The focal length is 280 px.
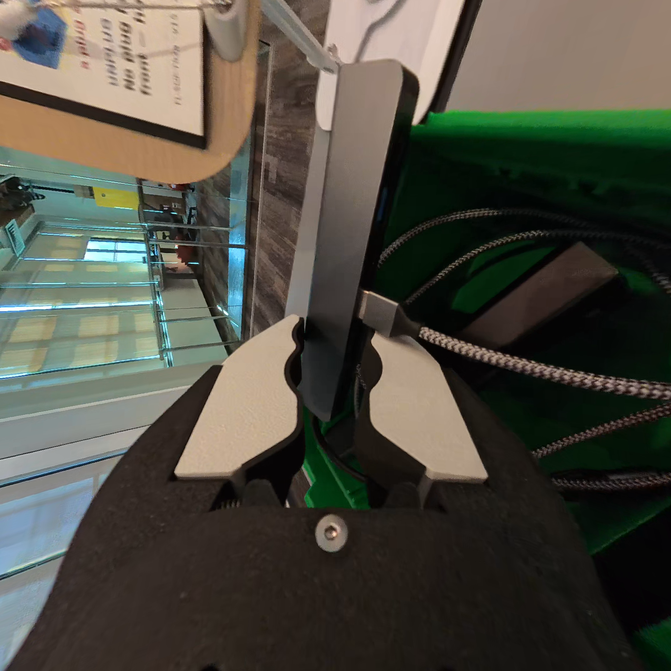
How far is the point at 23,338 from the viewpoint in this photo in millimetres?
3533

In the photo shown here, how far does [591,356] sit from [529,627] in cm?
13.9

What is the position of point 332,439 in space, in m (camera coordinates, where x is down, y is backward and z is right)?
(0.070, -0.190, -0.002)

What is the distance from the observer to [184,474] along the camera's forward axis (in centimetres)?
6.2

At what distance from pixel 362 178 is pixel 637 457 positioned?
0.551 ft

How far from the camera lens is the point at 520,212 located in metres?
0.14

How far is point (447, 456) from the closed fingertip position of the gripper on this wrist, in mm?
90

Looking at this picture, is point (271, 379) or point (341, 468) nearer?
point (271, 379)

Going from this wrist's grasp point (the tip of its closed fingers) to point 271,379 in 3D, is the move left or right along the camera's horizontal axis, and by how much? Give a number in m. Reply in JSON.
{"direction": "left", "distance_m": 0.019}

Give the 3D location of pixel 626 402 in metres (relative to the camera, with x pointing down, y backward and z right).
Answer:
(0.030, -0.127, 0.131)

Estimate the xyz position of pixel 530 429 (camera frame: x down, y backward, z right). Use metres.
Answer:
(0.053, -0.160, 0.111)

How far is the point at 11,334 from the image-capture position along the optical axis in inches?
139.18

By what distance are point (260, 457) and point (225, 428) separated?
0.01 m

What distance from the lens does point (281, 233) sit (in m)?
2.16

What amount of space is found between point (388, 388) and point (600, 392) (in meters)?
0.12

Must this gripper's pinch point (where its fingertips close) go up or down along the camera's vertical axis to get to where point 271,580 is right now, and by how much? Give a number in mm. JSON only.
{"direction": "down", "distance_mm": 46}

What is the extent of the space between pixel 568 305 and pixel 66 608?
14.7 cm

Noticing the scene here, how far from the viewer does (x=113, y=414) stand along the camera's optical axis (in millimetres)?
2605

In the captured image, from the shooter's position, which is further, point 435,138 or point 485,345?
point 485,345

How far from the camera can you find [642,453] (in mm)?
124

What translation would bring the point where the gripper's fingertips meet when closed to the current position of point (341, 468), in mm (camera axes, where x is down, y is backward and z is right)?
(85, -19, 5)

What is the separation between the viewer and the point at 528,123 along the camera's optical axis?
0.06 meters

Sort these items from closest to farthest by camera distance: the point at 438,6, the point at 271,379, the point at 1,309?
1. the point at 271,379
2. the point at 438,6
3. the point at 1,309

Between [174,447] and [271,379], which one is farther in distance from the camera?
[271,379]

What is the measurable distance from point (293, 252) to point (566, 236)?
201.4cm

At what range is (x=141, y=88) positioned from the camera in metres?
0.13

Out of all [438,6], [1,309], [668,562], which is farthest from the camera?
[1,309]
